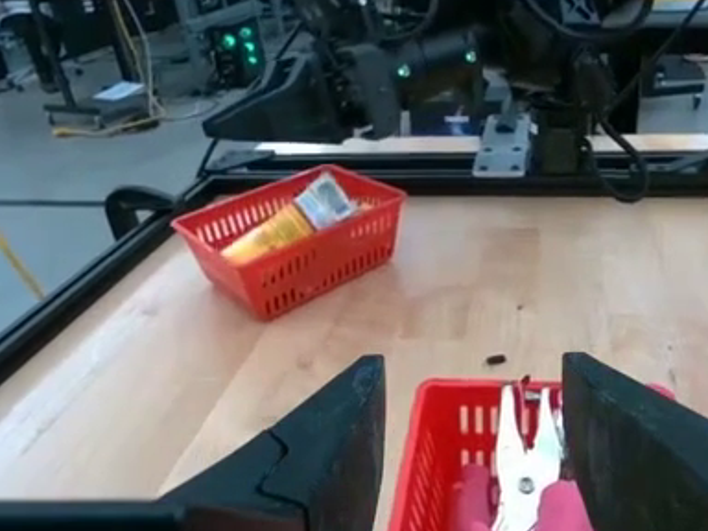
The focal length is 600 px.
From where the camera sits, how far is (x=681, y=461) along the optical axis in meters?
0.063

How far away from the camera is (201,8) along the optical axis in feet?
13.894

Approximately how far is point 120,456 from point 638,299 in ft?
1.136

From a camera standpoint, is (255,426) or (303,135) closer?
(255,426)

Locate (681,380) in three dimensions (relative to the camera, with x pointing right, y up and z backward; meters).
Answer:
(0.191, -0.068, -0.330)

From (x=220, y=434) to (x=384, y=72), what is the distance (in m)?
0.237

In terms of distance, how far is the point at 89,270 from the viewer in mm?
518

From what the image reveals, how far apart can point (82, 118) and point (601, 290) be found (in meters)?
4.536

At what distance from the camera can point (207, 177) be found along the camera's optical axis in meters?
0.664

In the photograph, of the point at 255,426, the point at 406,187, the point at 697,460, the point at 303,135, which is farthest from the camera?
the point at 406,187

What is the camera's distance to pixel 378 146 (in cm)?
70.8

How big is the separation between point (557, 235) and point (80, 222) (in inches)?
109.86

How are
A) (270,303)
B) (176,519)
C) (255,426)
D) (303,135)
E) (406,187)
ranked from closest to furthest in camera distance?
1. (176,519)
2. (255,426)
3. (303,135)
4. (270,303)
5. (406,187)

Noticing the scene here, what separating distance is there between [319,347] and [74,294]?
0.214 metres

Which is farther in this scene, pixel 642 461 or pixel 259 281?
pixel 259 281

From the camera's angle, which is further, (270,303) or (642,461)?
(270,303)

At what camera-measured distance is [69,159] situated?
12.003ft

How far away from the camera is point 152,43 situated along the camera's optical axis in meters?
4.382

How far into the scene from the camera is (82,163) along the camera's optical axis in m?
3.556

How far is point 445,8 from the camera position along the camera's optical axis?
1.343ft

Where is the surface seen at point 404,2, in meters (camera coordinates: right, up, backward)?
(0.035, 0.180, -0.407)

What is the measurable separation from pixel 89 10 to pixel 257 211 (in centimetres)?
431.0

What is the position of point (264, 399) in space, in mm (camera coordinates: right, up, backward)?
(-54, -82, -374)
